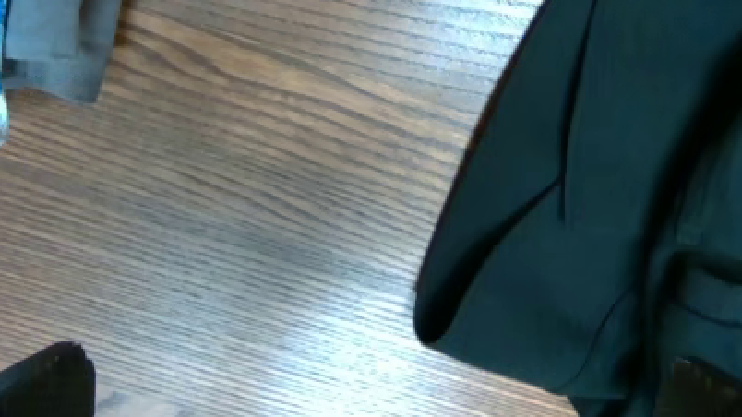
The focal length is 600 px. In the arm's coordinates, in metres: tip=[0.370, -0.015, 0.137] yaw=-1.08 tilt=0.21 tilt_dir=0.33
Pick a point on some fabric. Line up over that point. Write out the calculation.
Fabric: at (707, 207)
Where the gripper would land: (367, 161)
Error right in the image ≈ 0.129 m
Error up in the image ≈ -0.013 m
Image right, in the arm's axes = (cos(yaw), sin(yaw)) = (cos(-1.08), sin(-1.08)) = (0.471, -0.882)
Image up, in the arm's axes = (-sin(yaw), cos(yaw)) = (0.882, 0.471)
Move = error right × image right + error up × image up = 0.129 × (0.471, -0.882) + (-0.013) × (0.882, 0.471) = (0.049, -0.120) m
Goal = tip + move = (0.370, -0.015) + (0.049, -0.120) = (0.419, -0.135) m
Distance to move = √(0.049² + (-0.120)²) = 0.130 m
Lined up before the move (within 0.02 m)? 0.130 ≥ 0.02, so no
